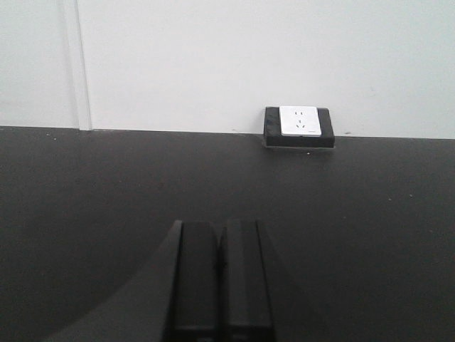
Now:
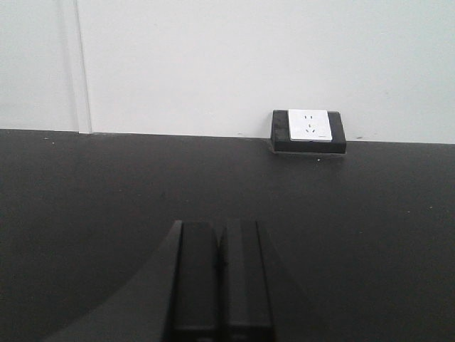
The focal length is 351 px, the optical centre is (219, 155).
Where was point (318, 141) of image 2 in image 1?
[308, 136]
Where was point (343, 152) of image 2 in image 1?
[332, 146]
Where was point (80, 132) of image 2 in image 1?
[81, 128]
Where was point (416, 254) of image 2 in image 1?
[394, 237]
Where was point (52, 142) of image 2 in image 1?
[54, 138]
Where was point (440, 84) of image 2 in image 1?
[424, 81]
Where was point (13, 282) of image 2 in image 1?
[24, 263]
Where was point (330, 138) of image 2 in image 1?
[319, 133]
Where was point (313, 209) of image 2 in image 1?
[301, 199]
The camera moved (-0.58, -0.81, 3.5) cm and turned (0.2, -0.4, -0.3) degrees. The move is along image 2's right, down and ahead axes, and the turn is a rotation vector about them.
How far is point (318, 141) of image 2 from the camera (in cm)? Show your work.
In image 1: (308, 136)
Lens distortion: small
Without the rotation = (308, 136) rotated by (-0.2, 0.4, 0.3) degrees = (311, 138)
Shift in x = 311 - 318 = -7 px, too small to triangulate
Depth by eye ≈ 72.2 cm
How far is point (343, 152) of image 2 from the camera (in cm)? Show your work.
In image 1: (332, 146)
Lens distortion: small
Without the rotation = (332, 146) rotated by (-0.2, 0.4, 0.3) degrees = (335, 148)
Shift in x = 335 - 343 = -8 px, too small to triangulate
Depth by eye ≈ 72.8 cm
